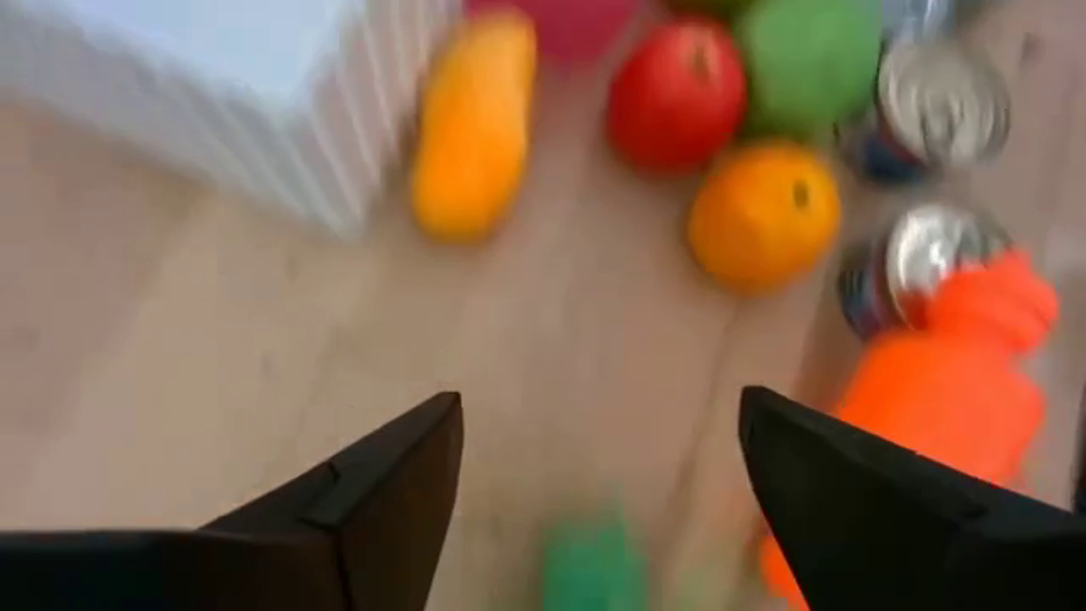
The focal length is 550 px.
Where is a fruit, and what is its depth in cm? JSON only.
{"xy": [475, 119], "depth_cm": 25.1}
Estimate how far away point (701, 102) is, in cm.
25.9
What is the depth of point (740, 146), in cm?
32.1
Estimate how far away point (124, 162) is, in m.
0.267
